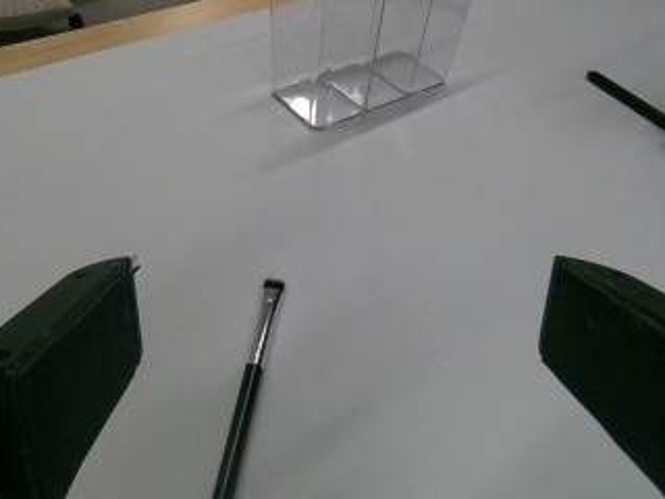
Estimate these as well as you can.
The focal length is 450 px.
(1) Which of these two is further from the camera: the spot at (208, 252), the spot at (318, 186)?
Solution: the spot at (318, 186)
(2) How far off is the spot at (84, 231) from the spot at (208, 252)?
Solution: ~6.9 cm
(3) What distance is the spot at (198, 479) from the camera at?
Solution: ~15.8 cm
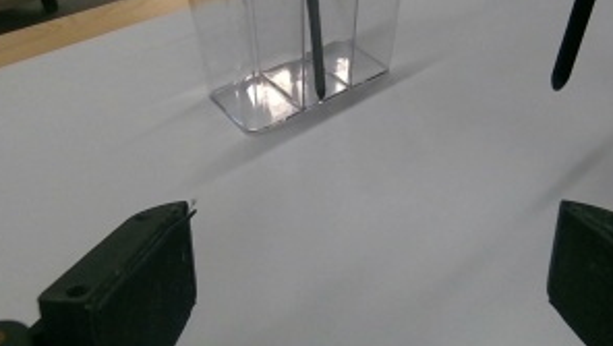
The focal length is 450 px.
(4) Which of these two is further from the camera: the spot at (487, 338), the spot at (607, 191)?
Solution: the spot at (607, 191)
(5) How far off is the spot at (172, 23) from the spot at (609, 90)?
Solution: ~35.4 cm
(6) What distance is the spot at (609, 90) from the camera at?
Solution: ~32.8 cm
